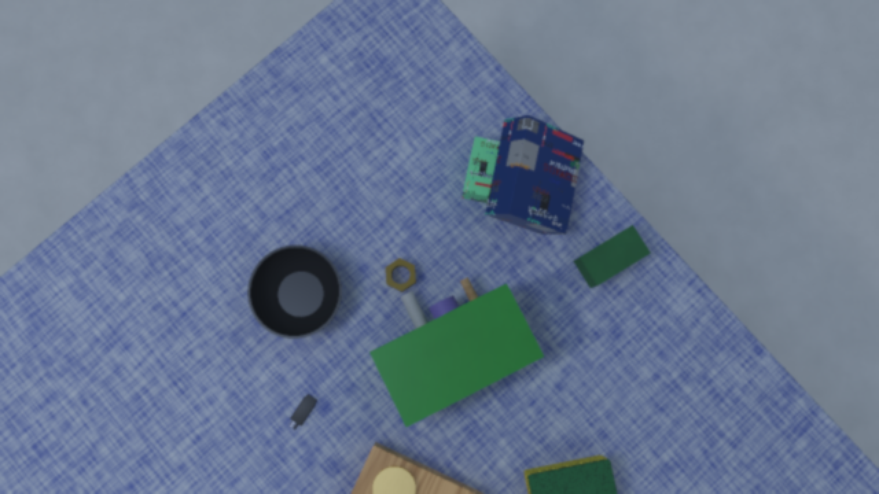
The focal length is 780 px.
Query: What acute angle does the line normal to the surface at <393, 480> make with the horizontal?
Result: 90°
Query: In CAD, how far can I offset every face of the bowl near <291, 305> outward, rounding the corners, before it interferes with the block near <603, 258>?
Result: 25 centimetres
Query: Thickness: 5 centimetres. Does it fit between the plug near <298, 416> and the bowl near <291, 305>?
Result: yes
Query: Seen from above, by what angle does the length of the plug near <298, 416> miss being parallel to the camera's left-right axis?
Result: 57°
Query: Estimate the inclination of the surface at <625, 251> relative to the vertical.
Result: 90°
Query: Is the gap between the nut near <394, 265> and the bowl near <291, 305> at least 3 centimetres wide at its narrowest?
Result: yes
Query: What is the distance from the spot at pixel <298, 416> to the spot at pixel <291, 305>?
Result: 12 centimetres
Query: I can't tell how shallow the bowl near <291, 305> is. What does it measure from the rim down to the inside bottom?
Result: 4 centimetres
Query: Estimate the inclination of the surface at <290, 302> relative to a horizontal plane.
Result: 1°
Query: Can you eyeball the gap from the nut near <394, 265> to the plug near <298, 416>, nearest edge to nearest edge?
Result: 14 centimetres
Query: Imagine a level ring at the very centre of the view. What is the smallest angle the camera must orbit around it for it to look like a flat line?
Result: 83°
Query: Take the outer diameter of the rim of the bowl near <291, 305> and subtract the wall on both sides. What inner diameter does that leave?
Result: 9 centimetres
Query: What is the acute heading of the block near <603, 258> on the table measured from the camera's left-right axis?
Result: 31°
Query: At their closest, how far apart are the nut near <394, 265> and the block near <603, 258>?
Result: 18 centimetres
